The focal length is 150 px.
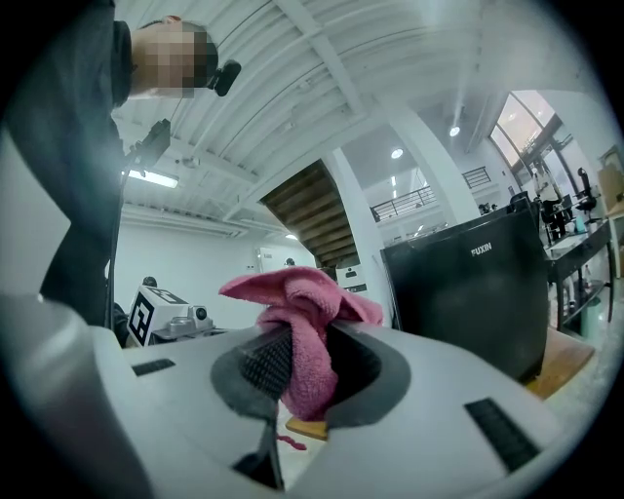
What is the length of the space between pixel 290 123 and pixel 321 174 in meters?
0.928

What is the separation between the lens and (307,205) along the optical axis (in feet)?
9.022

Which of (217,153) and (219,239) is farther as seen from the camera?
(219,239)

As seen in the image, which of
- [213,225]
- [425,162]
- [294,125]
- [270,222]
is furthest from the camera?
[270,222]

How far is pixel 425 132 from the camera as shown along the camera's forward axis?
3.076 ft

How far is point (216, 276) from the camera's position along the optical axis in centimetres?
280.6

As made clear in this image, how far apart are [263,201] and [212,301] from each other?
2.234m

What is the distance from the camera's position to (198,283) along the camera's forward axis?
2429 millimetres

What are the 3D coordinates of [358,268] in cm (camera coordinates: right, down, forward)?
(73.2, 30.9, 212.3)

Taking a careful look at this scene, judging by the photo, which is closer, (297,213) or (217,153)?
(217,153)

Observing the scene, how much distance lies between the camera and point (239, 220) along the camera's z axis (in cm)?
290.3

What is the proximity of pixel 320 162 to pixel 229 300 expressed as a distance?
3185mm

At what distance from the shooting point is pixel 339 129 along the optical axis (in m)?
1.423

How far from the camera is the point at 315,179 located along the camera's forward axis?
2308 mm

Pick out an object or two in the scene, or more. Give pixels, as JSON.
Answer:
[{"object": "cloth", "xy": [297, 292]}, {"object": "fridge", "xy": [472, 292]}]

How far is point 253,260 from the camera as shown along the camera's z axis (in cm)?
372.9

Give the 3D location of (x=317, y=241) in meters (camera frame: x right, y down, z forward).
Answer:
(0.184, -0.147, 3.298)

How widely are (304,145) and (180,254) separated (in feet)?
9.331
